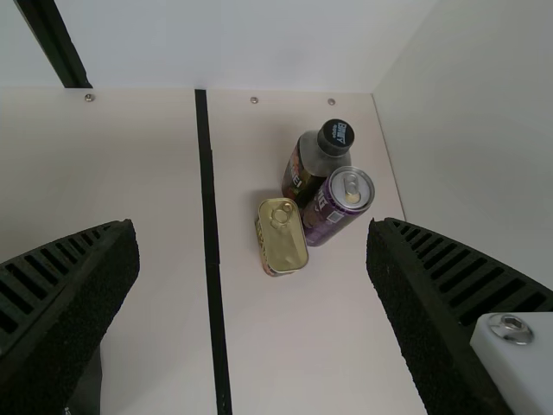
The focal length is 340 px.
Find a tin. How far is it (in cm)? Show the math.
Location: (282, 238)
Edge pixels: (274, 199), (287, 273)
Size in pixels = √((287 − 274)² + (273 − 199)²) = 75 px
True size ≈ 10.2 cm
Depth = focal length × true size / size in pixels = 340 × 10.2 / 75 = 46.2 cm
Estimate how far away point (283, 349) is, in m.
0.442
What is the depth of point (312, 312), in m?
0.467
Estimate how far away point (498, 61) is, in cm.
37.6
